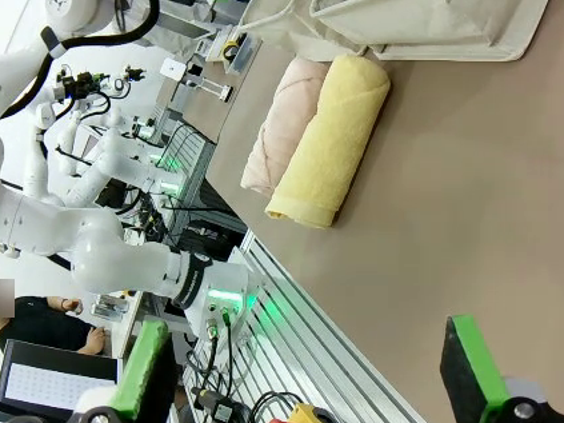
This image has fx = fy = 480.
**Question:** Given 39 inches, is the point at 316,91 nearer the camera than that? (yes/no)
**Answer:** yes

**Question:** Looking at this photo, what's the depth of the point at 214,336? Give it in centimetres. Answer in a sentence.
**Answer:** The point at 214,336 lies at roughly 104 centimetres from the camera.

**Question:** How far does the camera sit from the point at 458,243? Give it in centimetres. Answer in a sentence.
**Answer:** In camera coordinates, the point at 458,243 has a depth of 40 centimetres.

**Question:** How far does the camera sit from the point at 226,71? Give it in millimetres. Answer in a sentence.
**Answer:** From the viewpoint of this photo, the point at 226,71 is 2231 millimetres away.

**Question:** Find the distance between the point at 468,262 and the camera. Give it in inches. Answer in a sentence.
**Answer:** The point at 468,262 is at a depth of 15 inches.

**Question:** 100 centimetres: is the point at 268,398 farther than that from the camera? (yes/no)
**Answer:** no

